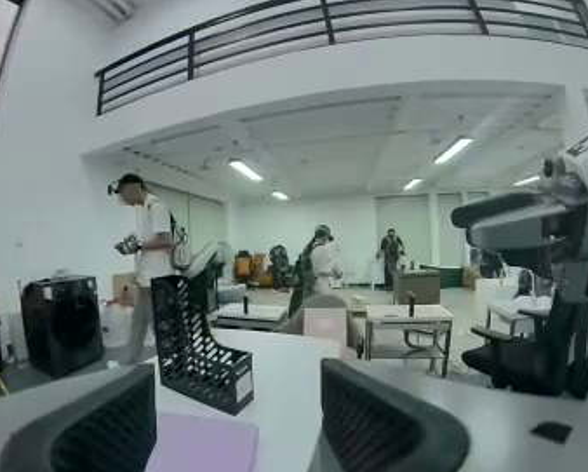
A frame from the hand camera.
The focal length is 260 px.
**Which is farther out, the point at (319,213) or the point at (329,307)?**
I think the point at (319,213).

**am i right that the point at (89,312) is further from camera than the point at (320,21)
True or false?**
false

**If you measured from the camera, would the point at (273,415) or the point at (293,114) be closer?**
The point at (273,415) is the nearer one.

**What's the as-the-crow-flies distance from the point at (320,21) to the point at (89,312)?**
Approximately 372 centimetres.

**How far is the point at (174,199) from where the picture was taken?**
506 centimetres or so.

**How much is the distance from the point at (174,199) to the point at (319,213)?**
approx 328 centimetres

